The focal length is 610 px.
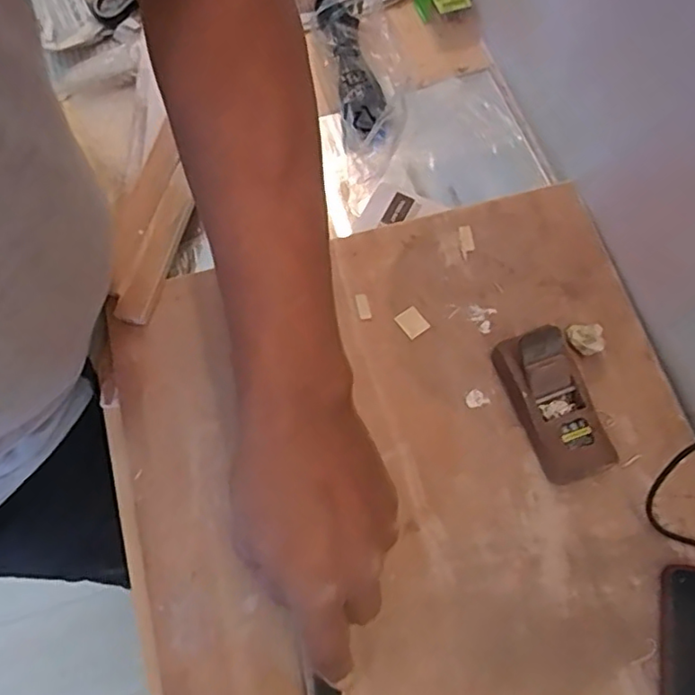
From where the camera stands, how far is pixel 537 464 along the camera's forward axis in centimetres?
42.8

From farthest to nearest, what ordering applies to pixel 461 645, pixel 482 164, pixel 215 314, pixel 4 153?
pixel 482 164 → pixel 215 314 → pixel 461 645 → pixel 4 153

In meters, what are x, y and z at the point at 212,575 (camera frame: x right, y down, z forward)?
(-0.090, 0.152, 0.412)

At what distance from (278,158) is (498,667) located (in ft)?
1.10

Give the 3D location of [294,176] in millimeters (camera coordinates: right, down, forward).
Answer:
(-27, -86, 308)

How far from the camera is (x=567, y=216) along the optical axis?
49.3cm

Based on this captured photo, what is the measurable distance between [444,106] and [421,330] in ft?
0.76

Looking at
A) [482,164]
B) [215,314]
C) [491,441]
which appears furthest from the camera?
[482,164]

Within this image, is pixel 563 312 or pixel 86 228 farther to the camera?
pixel 563 312

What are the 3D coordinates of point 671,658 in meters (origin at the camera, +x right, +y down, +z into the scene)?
(0.202, 0.194, 0.381)

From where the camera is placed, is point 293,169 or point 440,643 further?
point 440,643

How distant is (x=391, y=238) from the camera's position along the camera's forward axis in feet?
1.63

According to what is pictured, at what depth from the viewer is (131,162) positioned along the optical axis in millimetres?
544

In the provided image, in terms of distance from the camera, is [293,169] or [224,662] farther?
[224,662]

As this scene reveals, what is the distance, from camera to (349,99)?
1.751ft

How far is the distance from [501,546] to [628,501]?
9.3cm

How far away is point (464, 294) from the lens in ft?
1.57

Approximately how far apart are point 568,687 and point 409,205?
37.4 cm

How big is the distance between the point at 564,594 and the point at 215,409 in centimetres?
27.2

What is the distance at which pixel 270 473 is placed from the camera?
0.29 m

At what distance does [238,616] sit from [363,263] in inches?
10.66

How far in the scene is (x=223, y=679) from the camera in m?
0.39

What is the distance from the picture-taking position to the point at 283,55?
0.30 metres
